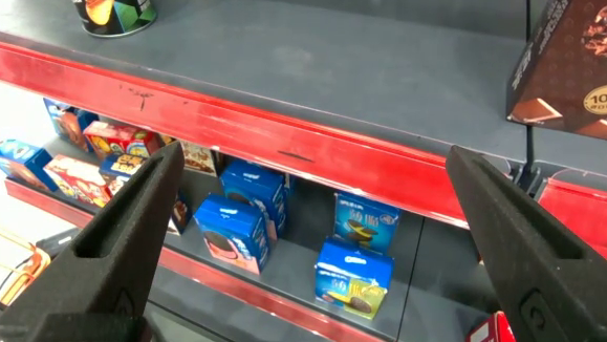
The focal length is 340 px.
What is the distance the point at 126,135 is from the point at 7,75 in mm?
337

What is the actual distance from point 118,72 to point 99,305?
264 mm

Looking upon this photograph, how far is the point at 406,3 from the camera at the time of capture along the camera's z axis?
0.323 metres

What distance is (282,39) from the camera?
29.3cm

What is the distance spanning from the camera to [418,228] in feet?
2.132

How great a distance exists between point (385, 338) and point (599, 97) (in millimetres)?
467

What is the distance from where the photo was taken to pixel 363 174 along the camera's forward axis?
0.235 metres

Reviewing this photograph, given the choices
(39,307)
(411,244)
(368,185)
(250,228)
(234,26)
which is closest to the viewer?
(39,307)

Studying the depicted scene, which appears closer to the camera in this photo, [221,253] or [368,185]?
[368,185]

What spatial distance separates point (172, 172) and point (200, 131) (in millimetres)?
168

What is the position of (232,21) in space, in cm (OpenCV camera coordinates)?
(-6.7, -14.0, 31.6)

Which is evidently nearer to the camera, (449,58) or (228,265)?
(449,58)

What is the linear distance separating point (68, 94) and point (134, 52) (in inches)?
3.13

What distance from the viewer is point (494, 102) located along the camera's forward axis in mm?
233

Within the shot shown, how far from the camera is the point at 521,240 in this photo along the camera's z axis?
0.273ft

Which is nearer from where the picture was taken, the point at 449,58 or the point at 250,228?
the point at 449,58

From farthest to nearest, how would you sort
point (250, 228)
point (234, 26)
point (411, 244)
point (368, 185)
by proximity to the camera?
1. point (411, 244)
2. point (250, 228)
3. point (234, 26)
4. point (368, 185)

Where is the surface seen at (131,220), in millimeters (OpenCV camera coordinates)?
(-42, 12, 82)

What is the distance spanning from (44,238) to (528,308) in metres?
0.923

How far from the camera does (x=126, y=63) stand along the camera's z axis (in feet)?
0.910

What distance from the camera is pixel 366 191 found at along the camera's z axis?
9.45 inches

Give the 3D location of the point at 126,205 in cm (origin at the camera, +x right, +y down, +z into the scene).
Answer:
(-4.7, 0.9, 8.9)

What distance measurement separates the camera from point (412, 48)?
0.905 feet
